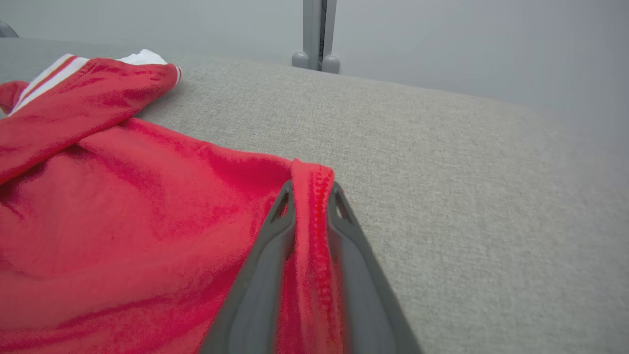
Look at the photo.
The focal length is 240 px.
How much further from the lens than the spot at (436, 317) is the spot at (77, 20)?
a. 83.6 cm
b. 47.4 cm
b
Let me know the depth of the spot at (437, 130).
a. 21.2 cm
b. 33.7 cm
c. 53.6 cm
a
What's the front-to-back distance from the spot at (397, 207) to the spot at (229, 29), relative to the camera?
a. 36.8 cm
b. 20.2 cm
c. 122.7 cm
d. 67.2 cm
a
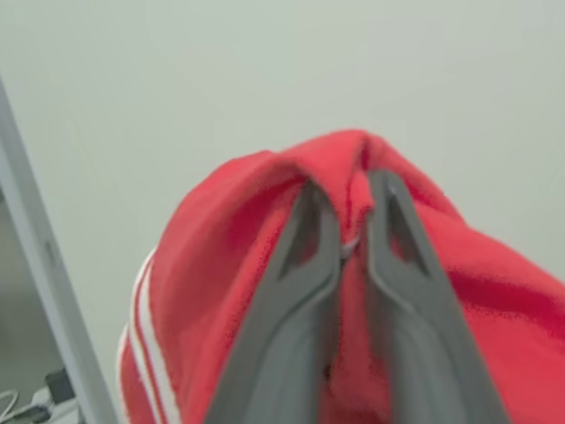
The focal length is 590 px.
Let me know the depth of the spot at (40, 31).
a. 28.2 cm
b. 18.9 cm
c. 62.9 cm
d. 42.1 cm
c
What's the front-to-back distance from the spot at (562, 7) to the spot at (164, 67), relative to the camera?
a. 58.5 cm
b. 16.0 cm
c. 112.0 cm
d. 30.6 cm
b
